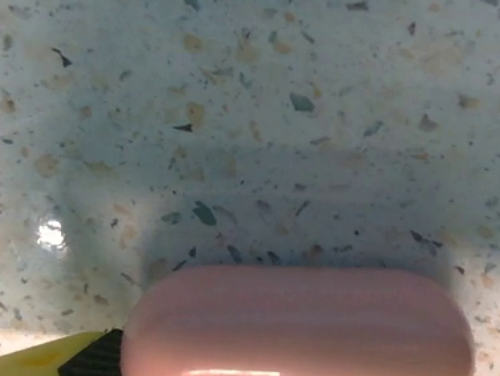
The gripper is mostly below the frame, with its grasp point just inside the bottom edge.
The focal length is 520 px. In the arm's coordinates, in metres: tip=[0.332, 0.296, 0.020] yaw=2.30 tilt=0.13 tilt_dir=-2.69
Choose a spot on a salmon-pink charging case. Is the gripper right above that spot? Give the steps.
Salmon-pink charging case: at (295, 374)
Going straight down, the gripper lands at: (330, 358)
Offset right in the picture: about -0.006 m
Offset up in the picture: about 0.007 m, ignoring height (the point only appears below the landing spot because of the viewpoint)
Picture right, in the arm's axes = (cos(yaw), sin(yaw)) = (cos(2.30), sin(2.30)) = (-0.666, 0.746)
Picture up, in the arm's axes = (-sin(yaw), cos(yaw)) = (-0.746, -0.666)
Move = offset right * picture right + offset up * picture up = -0.006 * (-0.666, 0.746) + 0.007 * (-0.746, -0.666) = (-0.001, -0.009) m
New position = tip + move = (0.332, 0.296) + (-0.001, -0.009) = (0.331, 0.287) m
Length of the move = sqrt((-0.001)^2 + (-0.009)^2) = 0.009 m
Lined up (within 0.02 m)? 0.009 < 0.02, so yes
